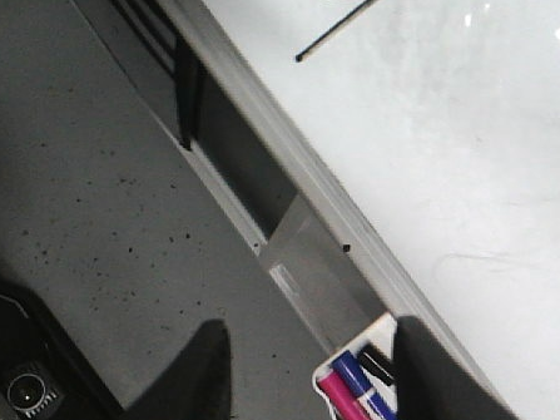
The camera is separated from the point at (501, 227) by 267mm.
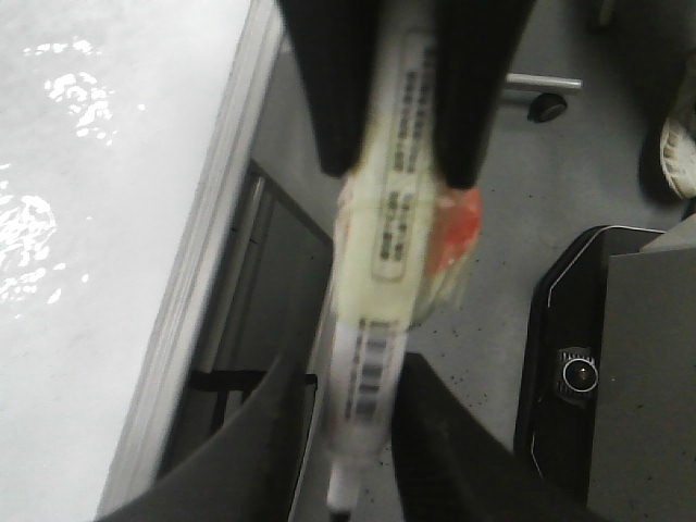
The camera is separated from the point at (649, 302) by 670mm.
